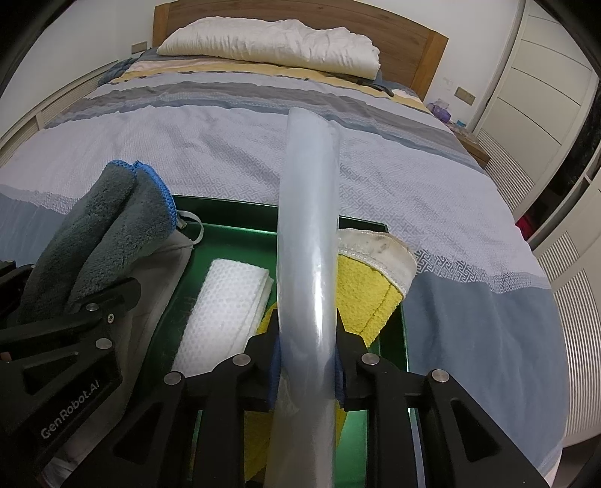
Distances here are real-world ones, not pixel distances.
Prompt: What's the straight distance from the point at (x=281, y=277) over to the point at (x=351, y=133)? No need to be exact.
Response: Around 0.43m.

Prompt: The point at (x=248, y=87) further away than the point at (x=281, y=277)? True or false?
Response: True.

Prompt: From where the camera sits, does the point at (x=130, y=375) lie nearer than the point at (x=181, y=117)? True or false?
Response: True.

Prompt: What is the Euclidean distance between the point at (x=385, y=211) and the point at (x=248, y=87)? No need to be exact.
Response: roughly 0.57m

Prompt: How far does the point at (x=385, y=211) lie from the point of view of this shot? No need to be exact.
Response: Maybe 0.29m.

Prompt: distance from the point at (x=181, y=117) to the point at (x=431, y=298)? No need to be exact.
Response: Roughly 0.52m in a straight line.

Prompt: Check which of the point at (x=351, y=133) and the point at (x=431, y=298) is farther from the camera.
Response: the point at (x=351, y=133)

